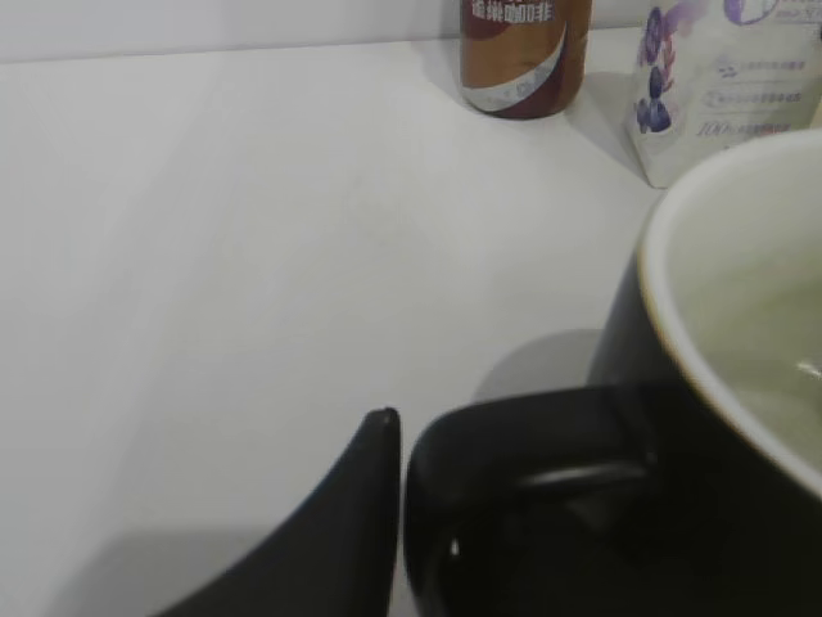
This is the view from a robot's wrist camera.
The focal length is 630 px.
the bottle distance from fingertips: 0.195 m
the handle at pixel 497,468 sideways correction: right: 0.009 m
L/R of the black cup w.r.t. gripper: right
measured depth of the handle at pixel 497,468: 0.079 m
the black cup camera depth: 0.076 m
